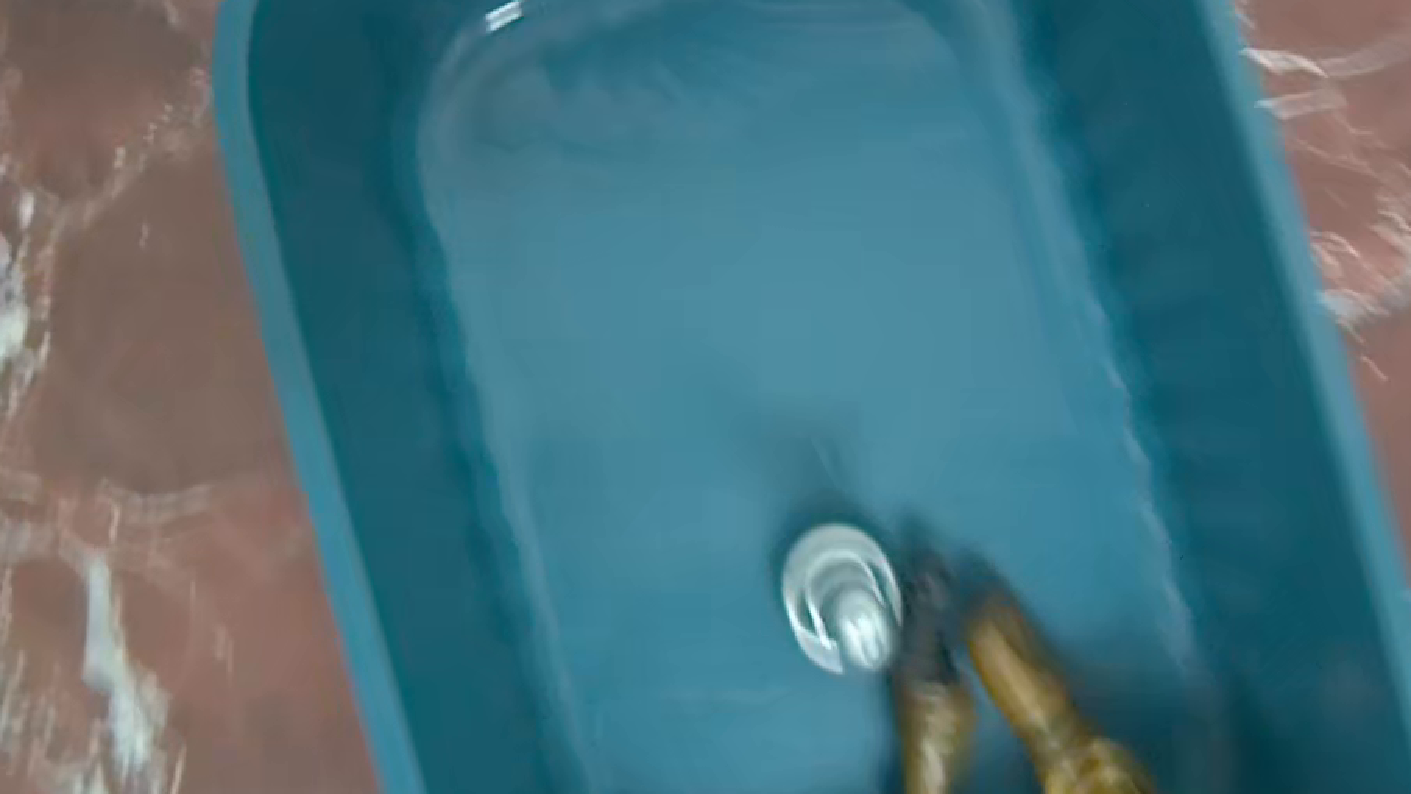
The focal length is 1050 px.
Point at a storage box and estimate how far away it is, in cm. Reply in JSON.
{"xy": [1241, 395], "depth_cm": 20.0}
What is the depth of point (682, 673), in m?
0.22
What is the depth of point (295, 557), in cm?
22.2
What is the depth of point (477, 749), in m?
0.18
